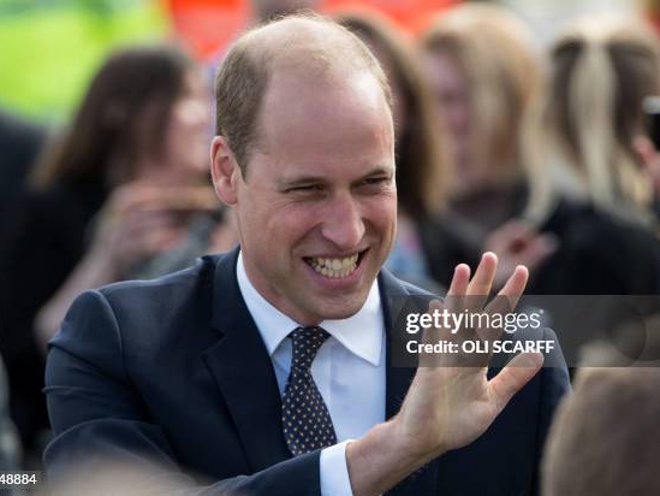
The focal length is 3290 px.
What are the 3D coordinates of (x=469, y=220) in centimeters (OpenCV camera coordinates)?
(56, -11, 1325)

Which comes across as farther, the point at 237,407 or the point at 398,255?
the point at 398,255

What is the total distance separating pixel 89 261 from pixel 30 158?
265cm

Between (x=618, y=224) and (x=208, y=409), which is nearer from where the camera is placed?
(x=208, y=409)

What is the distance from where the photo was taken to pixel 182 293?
21.7 feet

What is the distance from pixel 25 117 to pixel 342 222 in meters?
8.20

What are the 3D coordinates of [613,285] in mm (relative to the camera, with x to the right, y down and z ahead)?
(943, 126, 10947)

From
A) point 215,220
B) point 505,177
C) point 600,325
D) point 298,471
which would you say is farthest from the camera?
point 505,177

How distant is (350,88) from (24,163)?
24.9ft

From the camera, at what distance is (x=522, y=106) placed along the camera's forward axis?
13.5 m

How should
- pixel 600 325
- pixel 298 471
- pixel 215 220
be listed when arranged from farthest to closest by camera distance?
pixel 215 220 > pixel 600 325 > pixel 298 471

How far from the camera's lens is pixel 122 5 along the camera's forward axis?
50.2 ft

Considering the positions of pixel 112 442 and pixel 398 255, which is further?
pixel 398 255

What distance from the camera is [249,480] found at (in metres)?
5.81

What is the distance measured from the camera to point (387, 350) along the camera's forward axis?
639 centimetres

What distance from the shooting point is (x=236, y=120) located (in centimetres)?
652

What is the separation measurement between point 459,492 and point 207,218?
4525 mm

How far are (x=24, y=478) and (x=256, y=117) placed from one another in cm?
178

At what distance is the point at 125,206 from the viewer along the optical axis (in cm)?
1084

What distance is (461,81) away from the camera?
13.7 meters

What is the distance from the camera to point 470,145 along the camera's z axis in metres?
13.7

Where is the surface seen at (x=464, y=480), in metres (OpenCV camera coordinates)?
(0.25, 0.44, 6.22)

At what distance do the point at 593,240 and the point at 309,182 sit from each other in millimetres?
5050
